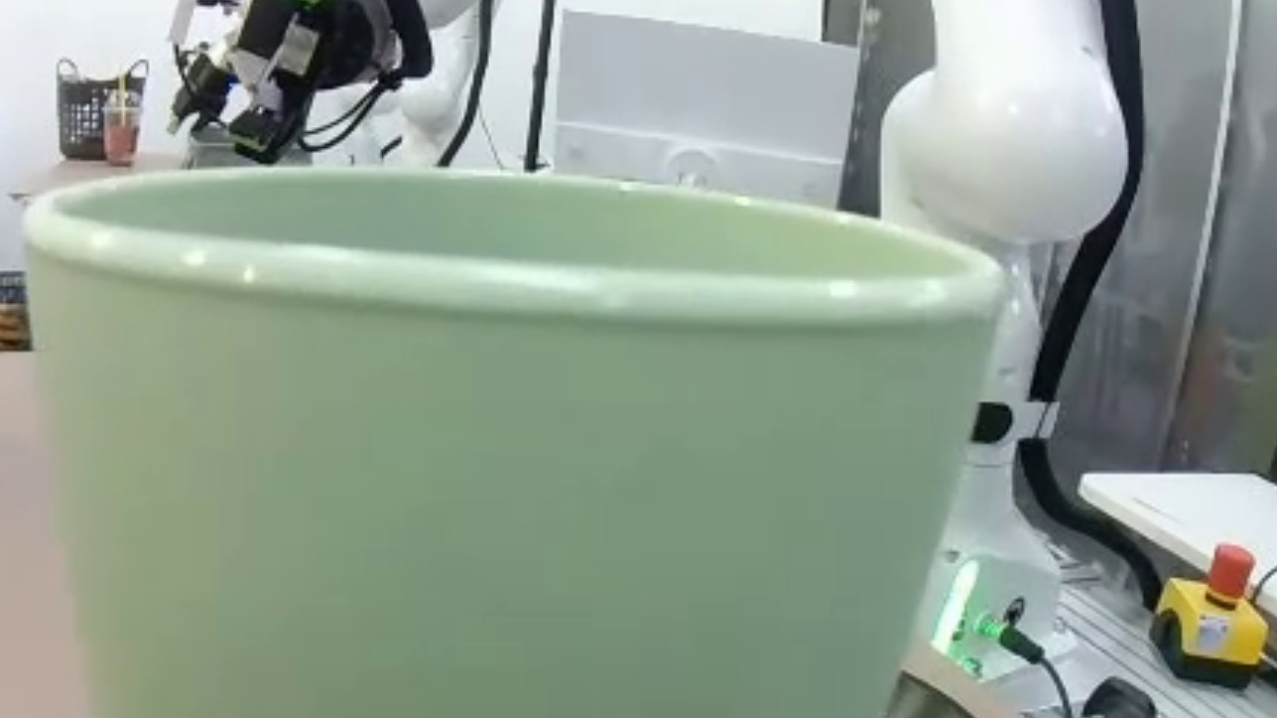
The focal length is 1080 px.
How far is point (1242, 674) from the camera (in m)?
0.69
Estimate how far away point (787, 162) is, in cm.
204.0
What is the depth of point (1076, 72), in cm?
48.0
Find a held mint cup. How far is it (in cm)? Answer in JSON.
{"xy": [498, 677], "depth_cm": 6.3}
